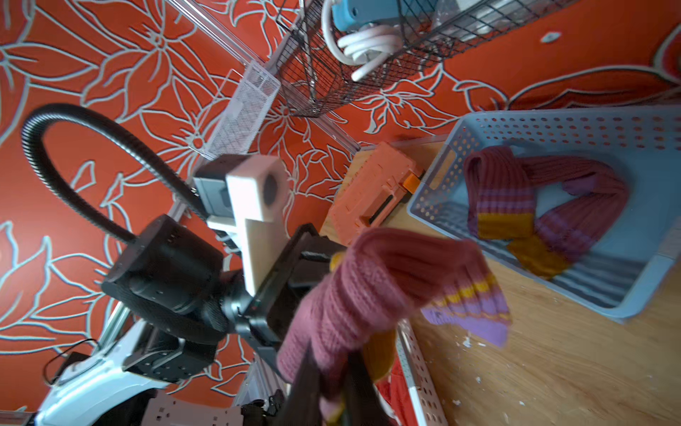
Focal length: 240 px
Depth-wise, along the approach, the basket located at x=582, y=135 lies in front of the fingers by 28 cm.
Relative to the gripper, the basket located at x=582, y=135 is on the right.
